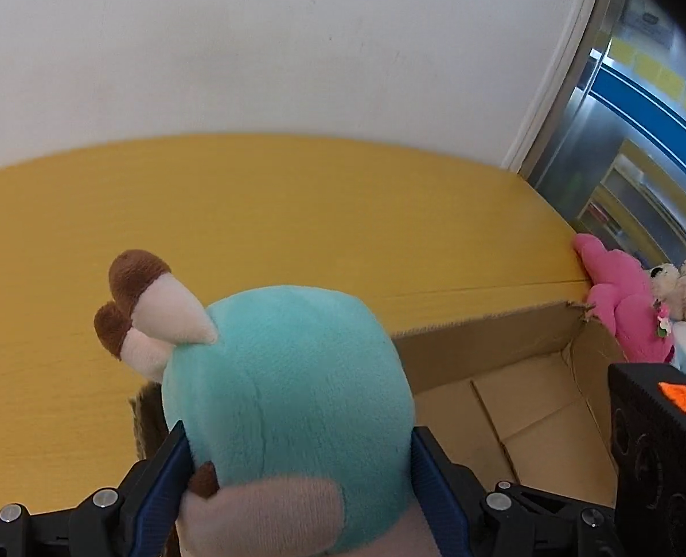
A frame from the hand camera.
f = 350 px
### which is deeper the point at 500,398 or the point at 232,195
the point at 232,195

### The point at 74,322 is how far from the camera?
23 cm

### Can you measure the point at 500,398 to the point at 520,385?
4 cm

